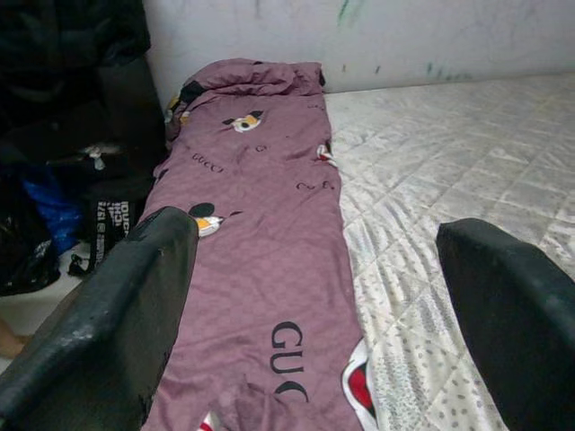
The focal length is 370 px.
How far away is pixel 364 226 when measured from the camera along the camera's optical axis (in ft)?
2.34

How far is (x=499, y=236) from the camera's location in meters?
0.08

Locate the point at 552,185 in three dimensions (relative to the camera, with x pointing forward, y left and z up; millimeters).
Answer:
(771, -558, 57)

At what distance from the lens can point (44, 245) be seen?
1.22m

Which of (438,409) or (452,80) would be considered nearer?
(438,409)

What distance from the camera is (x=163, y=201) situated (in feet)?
2.71

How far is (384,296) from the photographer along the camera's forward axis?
574mm

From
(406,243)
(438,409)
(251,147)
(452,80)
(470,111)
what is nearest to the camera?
(438,409)

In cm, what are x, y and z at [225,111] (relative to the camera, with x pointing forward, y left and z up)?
(117.0, 20.1, 32.1)

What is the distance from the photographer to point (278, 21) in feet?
4.02

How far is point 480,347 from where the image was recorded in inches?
3.28

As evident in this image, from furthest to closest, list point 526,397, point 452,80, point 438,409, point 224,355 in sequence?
1. point 452,80
2. point 224,355
3. point 438,409
4. point 526,397

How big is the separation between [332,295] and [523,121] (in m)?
0.86

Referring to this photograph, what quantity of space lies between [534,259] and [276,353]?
0.45m

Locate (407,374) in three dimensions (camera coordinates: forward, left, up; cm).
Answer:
(47.1, -15.4, -20.9)

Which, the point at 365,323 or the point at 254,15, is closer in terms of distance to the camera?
the point at 365,323

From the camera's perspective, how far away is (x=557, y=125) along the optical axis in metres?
1.00

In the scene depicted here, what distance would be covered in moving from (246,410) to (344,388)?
0.390ft

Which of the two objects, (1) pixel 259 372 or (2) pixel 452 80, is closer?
(1) pixel 259 372

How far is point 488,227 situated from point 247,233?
62.0cm

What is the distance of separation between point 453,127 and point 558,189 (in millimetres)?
350

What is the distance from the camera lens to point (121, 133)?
3.464 ft

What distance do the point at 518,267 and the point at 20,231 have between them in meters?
1.41
